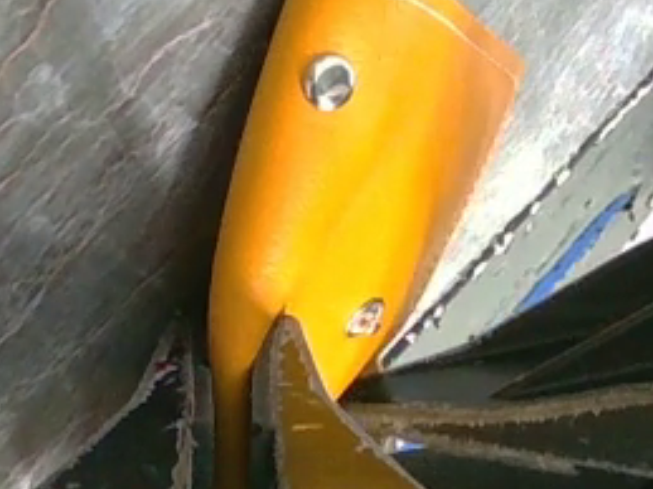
depth of pixel (485, 356) (m):
0.200
viewer distance to pixel (397, 399) (m):
0.186
far object pixel (281, 66) vs pixel (429, 212):
pixel (429, 212)
distance from camera to pixel (172, 487) (m):
0.082
pixel (563, 71) or pixel (243, 84) farther away:
pixel (563, 71)
